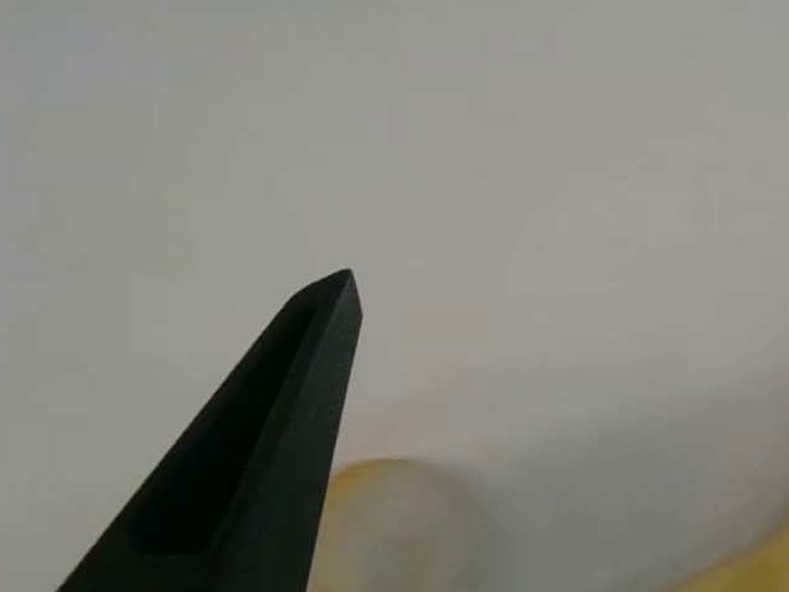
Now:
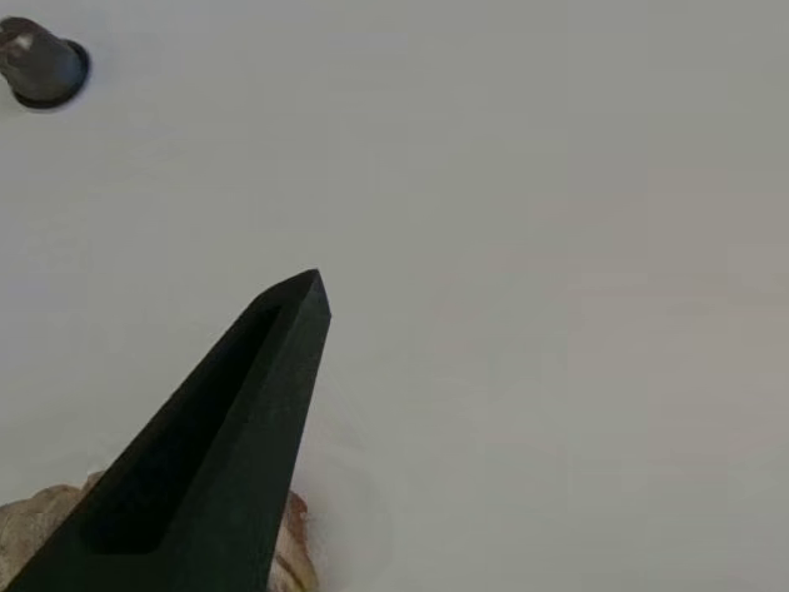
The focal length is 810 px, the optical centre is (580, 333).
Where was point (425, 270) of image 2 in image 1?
out of view
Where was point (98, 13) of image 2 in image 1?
out of view
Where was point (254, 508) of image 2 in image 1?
on the gripper
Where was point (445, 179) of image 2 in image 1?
out of view
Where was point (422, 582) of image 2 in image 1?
out of view
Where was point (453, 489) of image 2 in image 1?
out of view
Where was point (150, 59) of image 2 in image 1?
out of view
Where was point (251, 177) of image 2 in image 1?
out of view
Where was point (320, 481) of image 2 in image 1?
out of view
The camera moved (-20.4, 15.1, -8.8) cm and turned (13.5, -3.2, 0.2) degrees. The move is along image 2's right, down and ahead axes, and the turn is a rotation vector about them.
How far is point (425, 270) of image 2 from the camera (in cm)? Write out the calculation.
In image 1: out of view, so can't triangulate
Estimated depth ~ 30.8 cm
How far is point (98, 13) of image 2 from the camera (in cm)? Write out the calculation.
In image 1: out of view, so can't triangulate
Estimated depth ~ 35.2 cm
